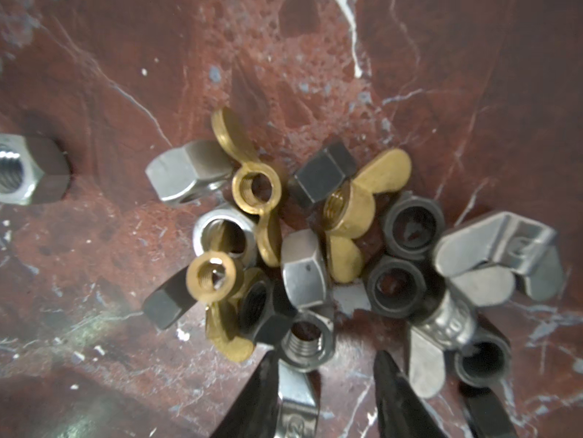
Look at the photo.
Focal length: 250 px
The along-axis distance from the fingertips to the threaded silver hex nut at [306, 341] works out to 0.009 m.
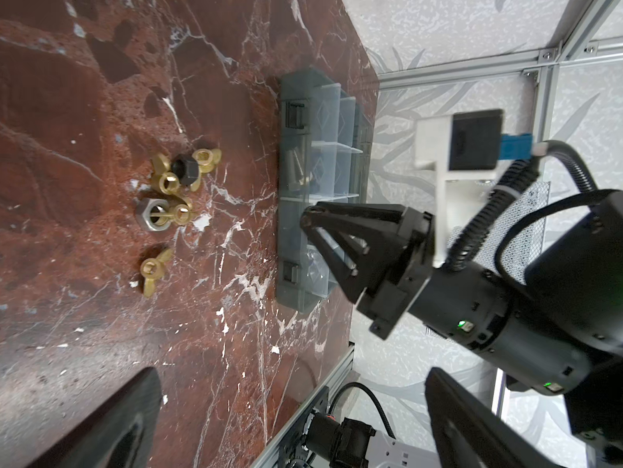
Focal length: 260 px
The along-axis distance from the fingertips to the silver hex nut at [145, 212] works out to 0.119 m.
